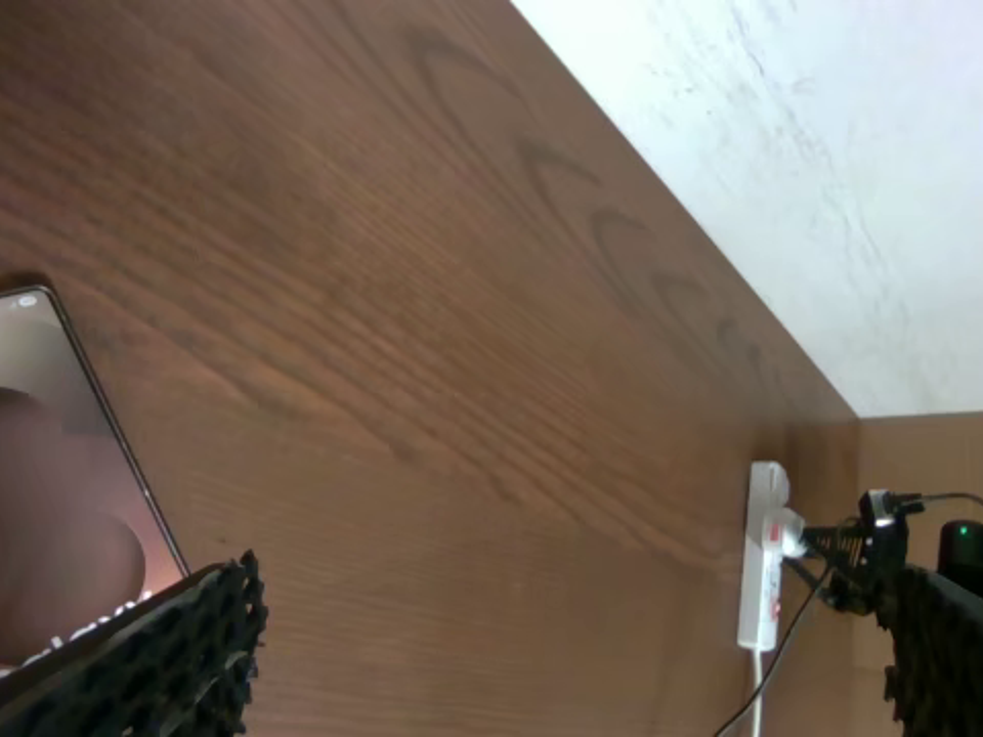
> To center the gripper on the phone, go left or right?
left
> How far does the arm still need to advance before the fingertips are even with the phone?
121 millimeters
